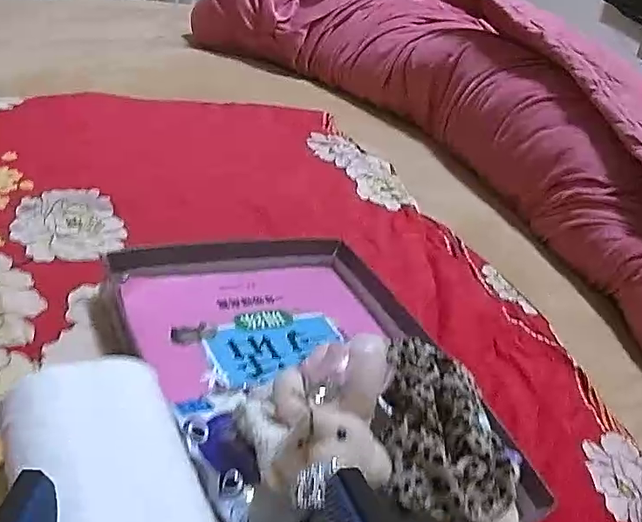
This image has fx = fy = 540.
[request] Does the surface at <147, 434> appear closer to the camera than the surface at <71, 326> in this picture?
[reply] Yes
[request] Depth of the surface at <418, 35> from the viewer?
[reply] 982 millimetres
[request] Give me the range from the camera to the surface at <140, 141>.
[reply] 617 millimetres
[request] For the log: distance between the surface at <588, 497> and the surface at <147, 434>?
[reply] 363 millimetres
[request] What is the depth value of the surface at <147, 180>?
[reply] 555 millimetres
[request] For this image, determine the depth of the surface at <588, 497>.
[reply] 377 millimetres
